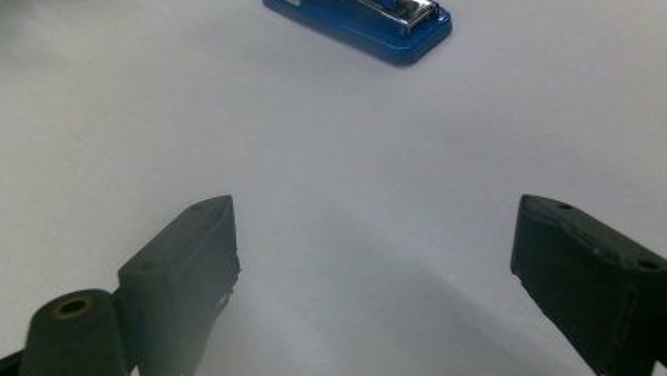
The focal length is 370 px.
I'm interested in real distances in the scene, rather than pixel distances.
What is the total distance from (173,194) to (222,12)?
0.156 meters

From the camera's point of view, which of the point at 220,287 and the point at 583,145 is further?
the point at 583,145

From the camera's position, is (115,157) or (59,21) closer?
(115,157)

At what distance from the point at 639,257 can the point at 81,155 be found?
236mm

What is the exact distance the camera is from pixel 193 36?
25.1 cm

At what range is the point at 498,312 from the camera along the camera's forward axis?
0.417 feet

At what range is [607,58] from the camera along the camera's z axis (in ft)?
0.621

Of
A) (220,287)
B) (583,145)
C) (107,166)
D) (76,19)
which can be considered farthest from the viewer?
(76,19)

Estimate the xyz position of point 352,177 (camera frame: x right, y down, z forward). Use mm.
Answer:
(9, -5, 168)

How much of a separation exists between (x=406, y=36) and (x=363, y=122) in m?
0.057

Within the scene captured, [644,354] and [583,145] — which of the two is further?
[583,145]

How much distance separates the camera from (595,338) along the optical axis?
0.070 meters

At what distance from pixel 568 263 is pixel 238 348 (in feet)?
0.359

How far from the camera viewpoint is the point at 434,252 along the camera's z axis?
142 millimetres

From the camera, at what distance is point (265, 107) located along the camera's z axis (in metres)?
0.202

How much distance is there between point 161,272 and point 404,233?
0.340 feet

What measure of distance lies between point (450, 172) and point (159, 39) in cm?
21.7

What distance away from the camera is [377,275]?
0.140 m

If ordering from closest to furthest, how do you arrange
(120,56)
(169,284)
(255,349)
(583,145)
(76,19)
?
(169,284), (255,349), (583,145), (120,56), (76,19)

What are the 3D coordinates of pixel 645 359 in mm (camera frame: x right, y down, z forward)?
(57, 32, 65)

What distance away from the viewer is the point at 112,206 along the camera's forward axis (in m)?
0.177

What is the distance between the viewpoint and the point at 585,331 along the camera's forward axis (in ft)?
0.238

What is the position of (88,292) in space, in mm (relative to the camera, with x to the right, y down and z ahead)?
(-43, 18, 64)
